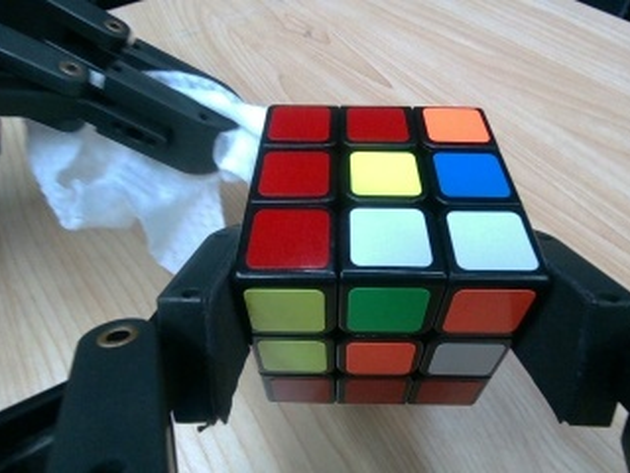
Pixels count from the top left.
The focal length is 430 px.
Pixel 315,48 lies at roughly 31.0cm from the camera.
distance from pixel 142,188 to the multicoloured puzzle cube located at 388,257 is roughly 9.9cm
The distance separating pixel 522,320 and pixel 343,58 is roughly 26.6cm.
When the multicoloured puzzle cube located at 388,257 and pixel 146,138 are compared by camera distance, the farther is pixel 146,138.
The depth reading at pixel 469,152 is 8.5cm.
